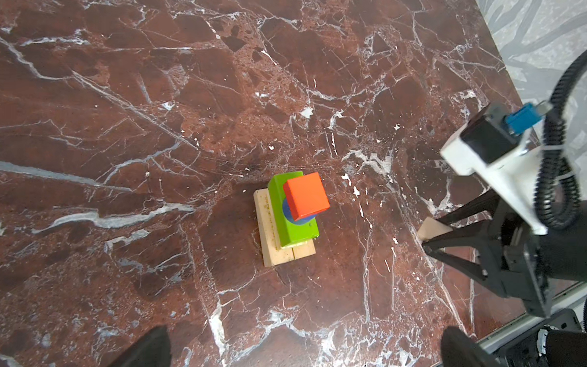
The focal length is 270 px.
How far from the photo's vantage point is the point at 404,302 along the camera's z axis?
0.33m

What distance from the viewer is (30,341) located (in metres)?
0.22

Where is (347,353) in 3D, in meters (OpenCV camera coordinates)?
(0.061, 0.178, 0.291)

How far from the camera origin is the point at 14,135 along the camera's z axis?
259 millimetres

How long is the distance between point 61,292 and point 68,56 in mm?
224

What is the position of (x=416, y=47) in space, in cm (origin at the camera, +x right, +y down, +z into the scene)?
(24.4, -24.9, 52.0)

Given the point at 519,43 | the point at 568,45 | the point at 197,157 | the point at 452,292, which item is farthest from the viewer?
the point at 519,43

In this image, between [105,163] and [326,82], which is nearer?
[105,163]

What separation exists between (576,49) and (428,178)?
48.9cm

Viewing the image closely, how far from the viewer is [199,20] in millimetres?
367

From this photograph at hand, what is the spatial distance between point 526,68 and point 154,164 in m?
0.83

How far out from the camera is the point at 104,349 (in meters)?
0.23

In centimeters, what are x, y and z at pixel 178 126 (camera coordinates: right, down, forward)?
(-12.8, -6.0, 31.2)

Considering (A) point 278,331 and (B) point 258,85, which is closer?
(A) point 278,331

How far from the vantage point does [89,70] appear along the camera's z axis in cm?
30.0

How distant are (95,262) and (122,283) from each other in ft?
0.10

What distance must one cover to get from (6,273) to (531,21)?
3.234 feet

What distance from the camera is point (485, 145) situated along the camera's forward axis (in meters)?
0.19

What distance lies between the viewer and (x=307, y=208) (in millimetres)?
217

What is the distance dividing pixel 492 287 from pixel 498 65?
603mm

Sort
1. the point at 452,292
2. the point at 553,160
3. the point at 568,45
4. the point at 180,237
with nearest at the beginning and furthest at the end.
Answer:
the point at 553,160 < the point at 180,237 < the point at 452,292 < the point at 568,45

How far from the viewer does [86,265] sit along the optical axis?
0.24 metres

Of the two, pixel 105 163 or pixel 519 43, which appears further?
pixel 519 43
